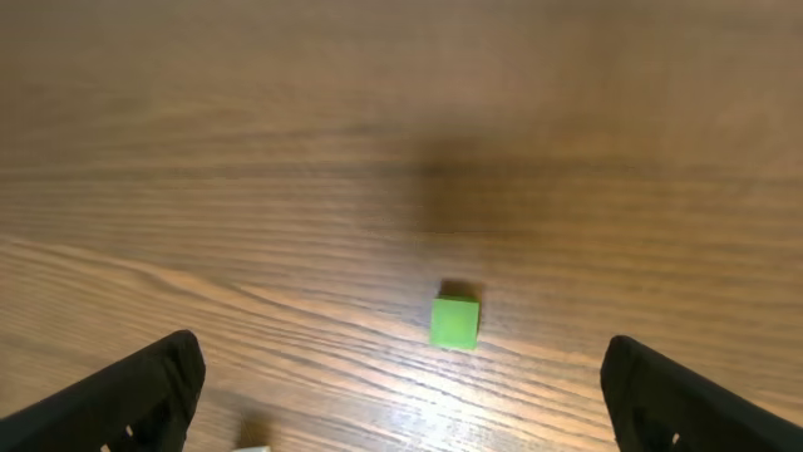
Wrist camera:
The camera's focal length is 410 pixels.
Can you estimate how wide the green cube seen at x=454, y=320 actually is, in cm?
roughly 2.7 cm
Can you tell how far the green cube seen at x=454, y=320 is from the camera, in cm?
roughly 24.1 cm
